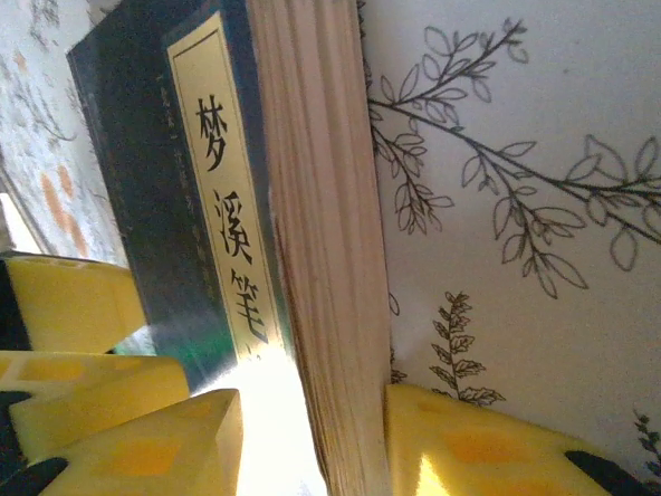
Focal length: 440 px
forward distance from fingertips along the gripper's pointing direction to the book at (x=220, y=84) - 12 millimeters
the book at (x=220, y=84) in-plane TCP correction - 16 millimeters to the left and 64 millimeters up
